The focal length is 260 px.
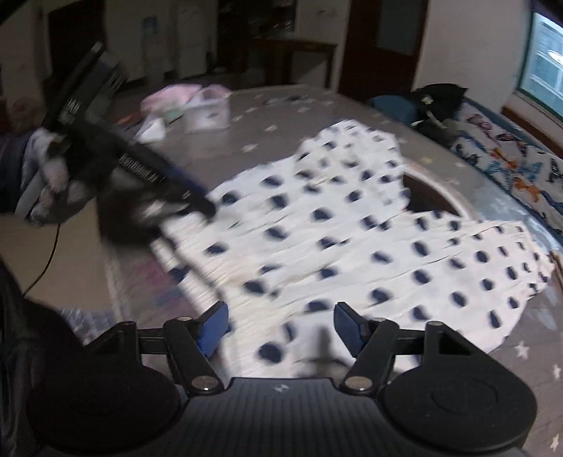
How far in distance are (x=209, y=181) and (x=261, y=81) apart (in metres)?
3.774

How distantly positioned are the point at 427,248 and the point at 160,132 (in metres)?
0.482

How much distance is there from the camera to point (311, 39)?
2327mm

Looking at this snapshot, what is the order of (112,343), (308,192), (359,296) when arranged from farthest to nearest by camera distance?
(308,192) > (359,296) > (112,343)

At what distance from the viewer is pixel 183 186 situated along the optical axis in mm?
222

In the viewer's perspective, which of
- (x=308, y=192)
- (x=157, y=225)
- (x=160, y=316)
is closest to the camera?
(x=160, y=316)

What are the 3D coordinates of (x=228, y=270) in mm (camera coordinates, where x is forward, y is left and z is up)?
(231, 48, -25)

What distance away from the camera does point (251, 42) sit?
2.097 metres

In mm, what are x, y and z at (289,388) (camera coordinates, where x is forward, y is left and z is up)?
(56, -2, -35)

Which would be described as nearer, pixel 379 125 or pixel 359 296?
pixel 359 296

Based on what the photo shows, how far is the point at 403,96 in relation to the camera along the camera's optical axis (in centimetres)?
134.2

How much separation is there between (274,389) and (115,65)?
28.0 cm

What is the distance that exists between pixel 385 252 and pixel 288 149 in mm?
238

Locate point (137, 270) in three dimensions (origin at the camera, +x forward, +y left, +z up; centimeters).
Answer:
(22.9, 14.2, -2.8)

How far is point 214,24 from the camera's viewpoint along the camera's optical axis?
10.671 feet

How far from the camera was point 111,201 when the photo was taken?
0.301m

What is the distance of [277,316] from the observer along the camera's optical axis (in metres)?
0.208

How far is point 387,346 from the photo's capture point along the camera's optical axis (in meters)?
0.074

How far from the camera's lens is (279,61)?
200.3cm

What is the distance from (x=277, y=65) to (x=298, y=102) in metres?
1.915

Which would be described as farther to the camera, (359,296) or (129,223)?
(129,223)

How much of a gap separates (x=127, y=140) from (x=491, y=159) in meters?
1.858

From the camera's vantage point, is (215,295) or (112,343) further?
(215,295)
